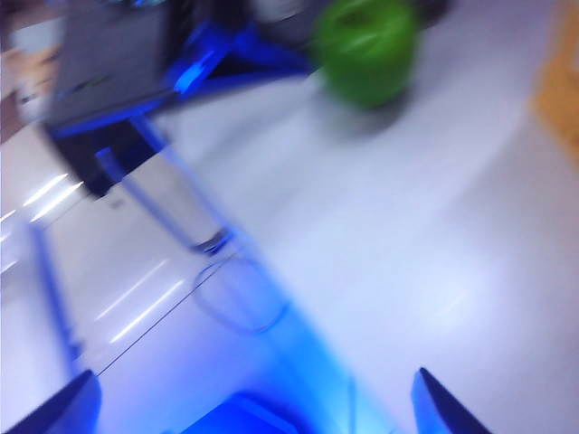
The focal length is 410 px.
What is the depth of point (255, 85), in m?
0.395
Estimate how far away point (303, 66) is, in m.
0.260
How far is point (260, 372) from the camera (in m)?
1.026
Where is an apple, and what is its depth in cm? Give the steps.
Location: (367, 51)
Endpoints: (313, 54), (413, 54)
Span in pixels = 413 - 313 = 100 px
Physical span ≈ 7.4 cm
Distance = focal length × physical span / span in pixels = 410 × 7.4 / 100 = 30.3 cm
